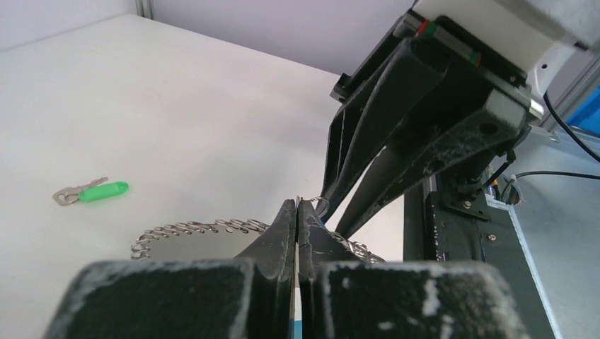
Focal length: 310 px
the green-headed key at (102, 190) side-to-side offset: Left: 8.6 in
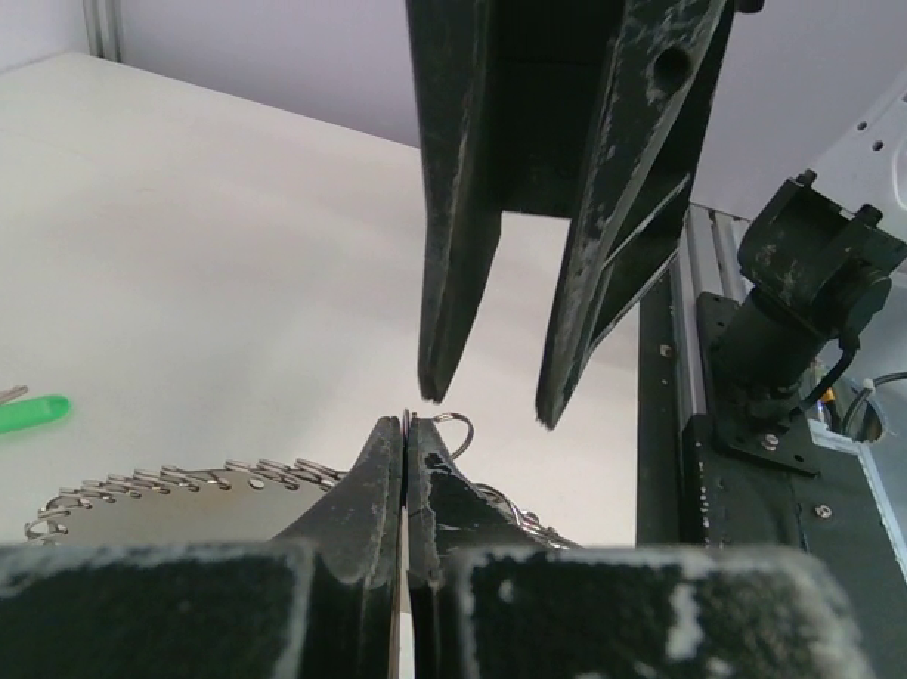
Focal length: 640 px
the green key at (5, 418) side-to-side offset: Left: 8.6 in
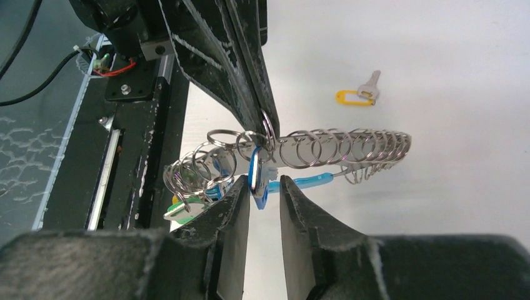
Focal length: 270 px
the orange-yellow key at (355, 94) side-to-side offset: Right: 4.8 in
